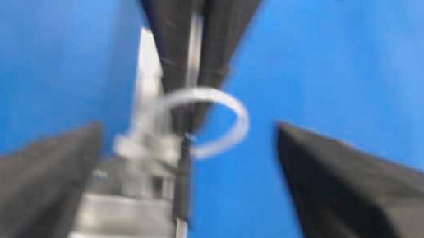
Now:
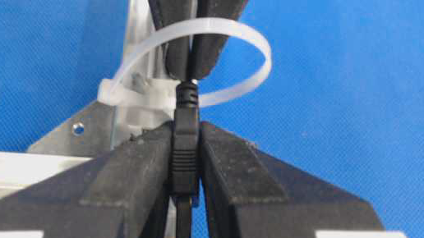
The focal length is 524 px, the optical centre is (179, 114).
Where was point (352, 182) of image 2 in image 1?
hidden
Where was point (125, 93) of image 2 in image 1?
[139, 148]
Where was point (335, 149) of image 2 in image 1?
hidden
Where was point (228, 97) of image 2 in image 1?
[218, 150]
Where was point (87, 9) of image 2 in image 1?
[105, 88]
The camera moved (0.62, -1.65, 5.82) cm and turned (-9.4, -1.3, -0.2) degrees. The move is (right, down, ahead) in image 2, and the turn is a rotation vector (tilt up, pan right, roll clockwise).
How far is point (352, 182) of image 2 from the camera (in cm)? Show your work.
Match in image 1: hidden, so can't triangulate
Depth ≈ 21.2 cm
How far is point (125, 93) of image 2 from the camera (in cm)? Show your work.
Match in image 1: (139, 148)
Lens distortion: small
Corrected for the turn = (139, 148) rotated by (9.4, 1.3, 0.2) degrees = (151, 62)
Disparity in y = 62 - 93 = -31 px
Pixels from centre = 62 - 114 = -52 px
Depth = (focal length · move down - pixels from centre · move ahead) / disparity = (524 · (-1.65) - (-52) · 5.82) / (-31) = (-864.6 - (-302.64)) / (-31) = -561.96 / (-31) = 18.1 cm
